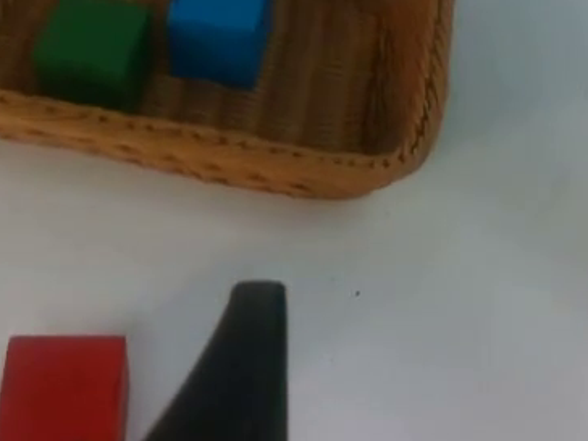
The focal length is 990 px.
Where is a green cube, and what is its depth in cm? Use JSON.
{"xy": [92, 50], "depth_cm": 51.1}
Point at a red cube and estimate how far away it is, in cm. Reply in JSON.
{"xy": [63, 382], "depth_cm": 41.4}
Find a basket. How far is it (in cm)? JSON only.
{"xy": [340, 118], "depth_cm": 55.7}
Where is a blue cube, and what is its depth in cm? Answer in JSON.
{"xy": [218, 21], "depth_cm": 52.6}
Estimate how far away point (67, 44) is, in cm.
51.2
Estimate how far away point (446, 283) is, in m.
0.509
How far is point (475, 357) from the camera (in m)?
0.485
